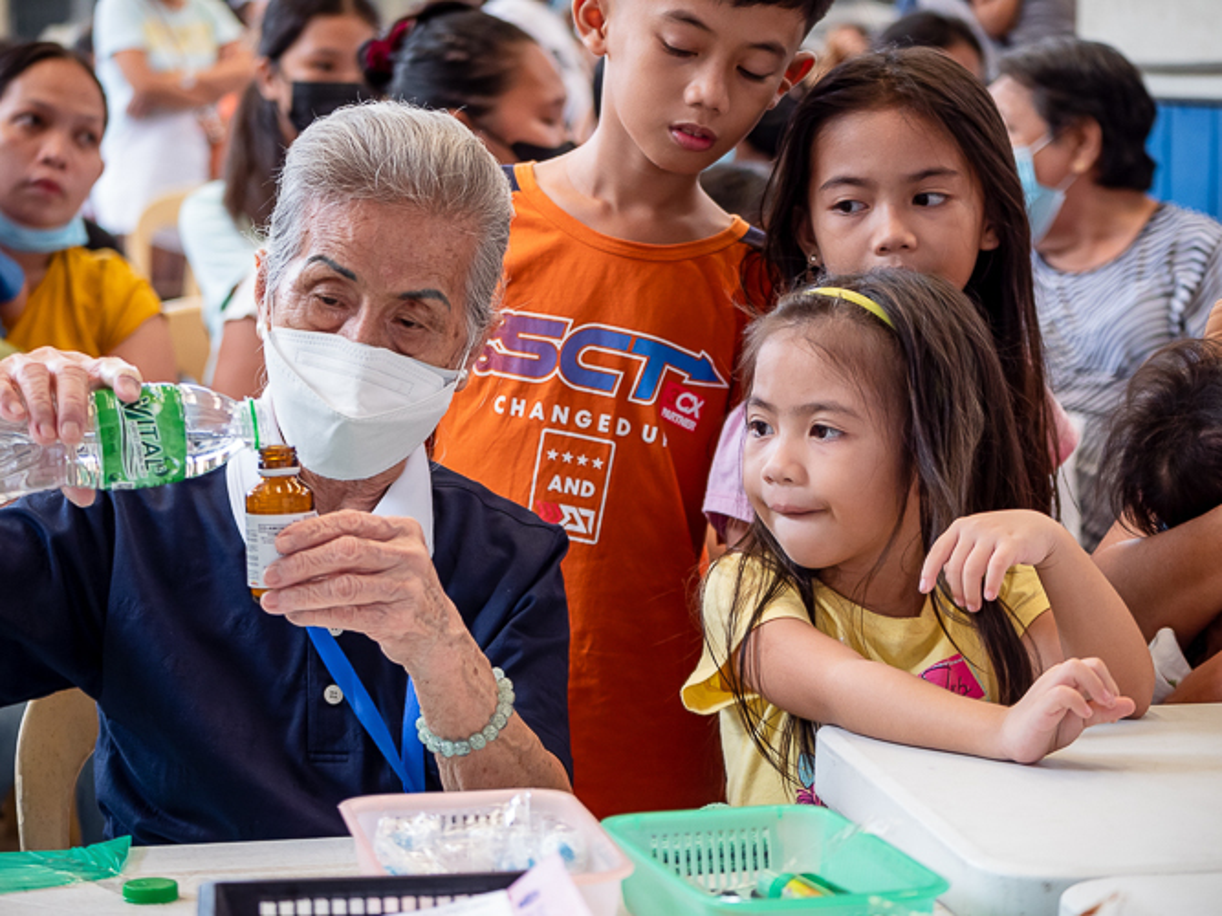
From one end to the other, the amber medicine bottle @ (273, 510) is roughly 9 cm.
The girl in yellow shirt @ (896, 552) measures 26 cm across.
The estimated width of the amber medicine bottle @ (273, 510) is 4 cm.
